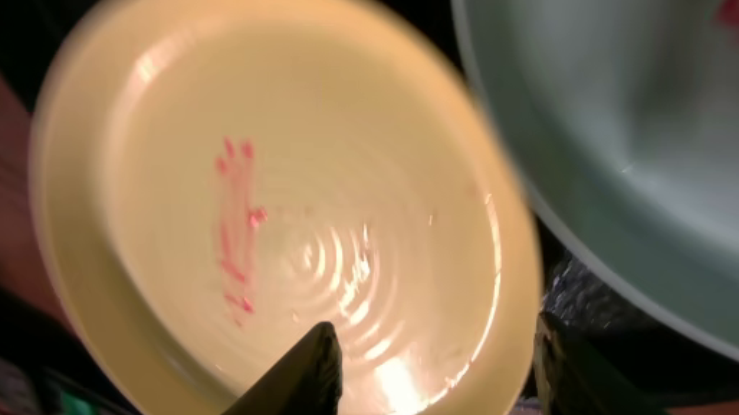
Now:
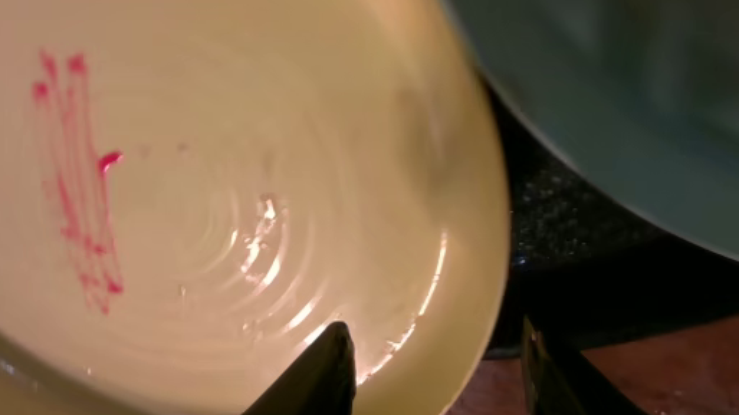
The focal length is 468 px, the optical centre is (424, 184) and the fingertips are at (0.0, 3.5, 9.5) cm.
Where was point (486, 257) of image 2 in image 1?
[527, 321]
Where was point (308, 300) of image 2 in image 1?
[386, 337]
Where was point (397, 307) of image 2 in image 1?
[456, 351]
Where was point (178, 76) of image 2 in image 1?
[308, 165]
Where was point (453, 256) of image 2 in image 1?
[500, 317]
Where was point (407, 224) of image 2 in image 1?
[468, 287]
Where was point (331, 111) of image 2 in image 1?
[414, 198]
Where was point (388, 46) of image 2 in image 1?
[458, 157]
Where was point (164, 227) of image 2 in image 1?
[285, 270]
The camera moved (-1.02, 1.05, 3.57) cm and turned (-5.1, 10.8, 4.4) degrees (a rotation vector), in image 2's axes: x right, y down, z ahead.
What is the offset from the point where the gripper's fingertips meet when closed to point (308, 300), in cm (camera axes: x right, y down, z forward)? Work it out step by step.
Same point in image 1: (386, 337)
Lens distortion: small
Corrected for the turn = (386, 337) rotated by (5.1, -10.8, -4.4) degrees = (307, 302)
Parallax in y = 302 − 300 = 2 px, too small to triangulate
Depth by eye ≈ 13.9 cm
Right of the camera = (x − centre x) × depth / focal length = (308 − 424) × 13.9 / 468 = -3.4 cm
Down from the camera = (y − centre y) × depth / focal length = (300 − 184) × 13.9 / 468 = 3.4 cm
Offset = (right, down, depth) − fingertips = (-3.4, 3.4, 13.9) − (0.0, 3.5, 9.5) = (-3.4, -0.1, 4.4) cm
Would closing now pinch that exact spot? no
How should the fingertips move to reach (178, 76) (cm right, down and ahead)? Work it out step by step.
Same point in image 1: (308, 165)
Lens distortion: small
Corrected for the turn = (308, 165) rotated by (5.1, -10.8, -4.4) degrees = (204, 133)
Parallax in y = 133 − 76 = 57 px
Pixels from centre = 133 − 184 = -51 px
Depth = (focal length × move down − pixels from centre × move ahead) / parallax = (468 × 1.05 − (-51) × 3.57) / 57 = (491.4 − (-182.07)) / 57 = 673.47 / 57 = 11.8 cm
Right of the camera = (x − centre x) × depth / focal length = (178 − 424) × 11.8 / 468 = -6.2 cm
Down from the camera = (y − centre y) × depth / focal length = (76 − 184) × 11.8 / 468 = -2.7 cm
Offset = (right, down, depth) − fingertips = (-6.2, -2.7, 11.8) − (0.0, 3.5, 9.5) = (-6.2, -6.2, 2.3) cm
Would closing now pinch that exact spot? no
